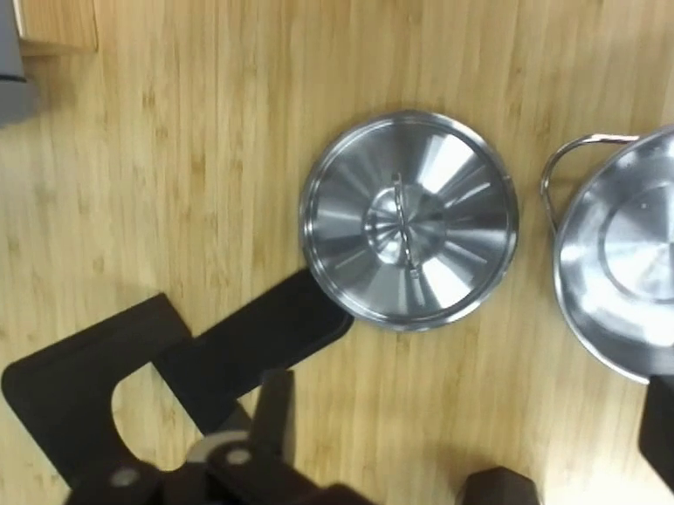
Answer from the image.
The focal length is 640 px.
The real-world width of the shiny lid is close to 122 mm.
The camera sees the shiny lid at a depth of 360 mm.
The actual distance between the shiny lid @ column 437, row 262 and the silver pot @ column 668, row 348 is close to 126 mm.
